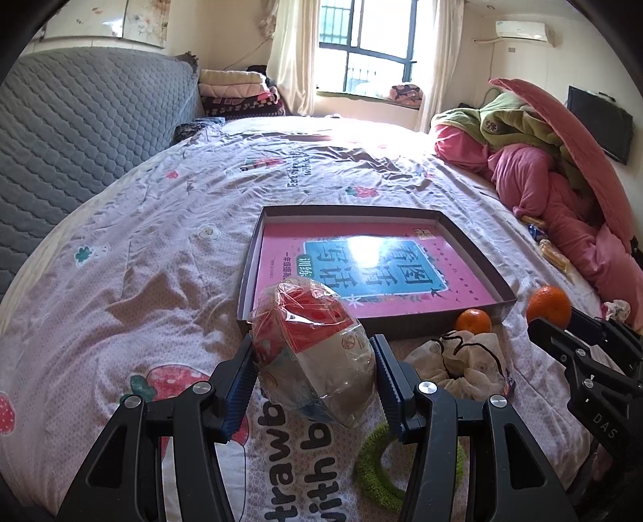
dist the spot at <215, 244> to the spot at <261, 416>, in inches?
Approximately 9.4 in
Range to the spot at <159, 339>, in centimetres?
Approximately 20.1 cm
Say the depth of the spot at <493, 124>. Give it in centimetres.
Approximately 62.8 cm
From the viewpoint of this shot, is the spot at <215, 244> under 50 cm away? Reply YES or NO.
YES
